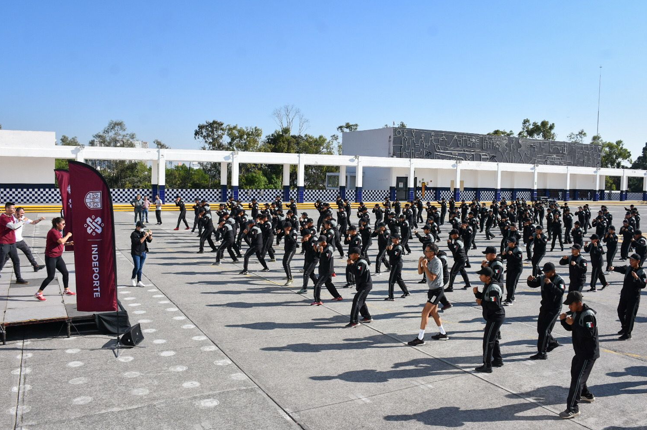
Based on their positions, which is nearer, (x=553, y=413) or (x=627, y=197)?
(x=553, y=413)

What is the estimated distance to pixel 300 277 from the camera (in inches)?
567

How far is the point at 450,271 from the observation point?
1227 cm

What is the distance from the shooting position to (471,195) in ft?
174

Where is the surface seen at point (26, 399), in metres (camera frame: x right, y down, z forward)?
(-3.49, 2.17, 6.30)

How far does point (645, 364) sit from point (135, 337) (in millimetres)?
7646

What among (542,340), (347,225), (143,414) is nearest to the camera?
(143,414)

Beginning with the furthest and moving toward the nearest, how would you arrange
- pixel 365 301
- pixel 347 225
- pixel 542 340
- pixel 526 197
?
pixel 526 197
pixel 347 225
pixel 365 301
pixel 542 340

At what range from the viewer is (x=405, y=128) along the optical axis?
2078 inches

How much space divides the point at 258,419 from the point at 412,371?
8.10ft

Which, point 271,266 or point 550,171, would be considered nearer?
point 271,266

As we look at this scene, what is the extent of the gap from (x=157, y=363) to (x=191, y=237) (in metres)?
15.4

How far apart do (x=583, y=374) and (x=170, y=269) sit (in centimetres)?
1173

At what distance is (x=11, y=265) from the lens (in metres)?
14.6

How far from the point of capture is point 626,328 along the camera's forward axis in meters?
9.11

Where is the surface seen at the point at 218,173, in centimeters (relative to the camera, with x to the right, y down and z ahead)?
(-1206, -478, 6169)

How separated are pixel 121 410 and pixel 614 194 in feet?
221

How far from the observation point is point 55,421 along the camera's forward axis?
18.9 feet

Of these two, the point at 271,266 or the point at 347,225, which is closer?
the point at 271,266

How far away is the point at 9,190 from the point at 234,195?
13824mm

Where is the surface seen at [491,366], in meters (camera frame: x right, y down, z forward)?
(2.33, 2.11, 7.46)

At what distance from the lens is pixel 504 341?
29.1 feet

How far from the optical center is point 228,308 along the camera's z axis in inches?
427
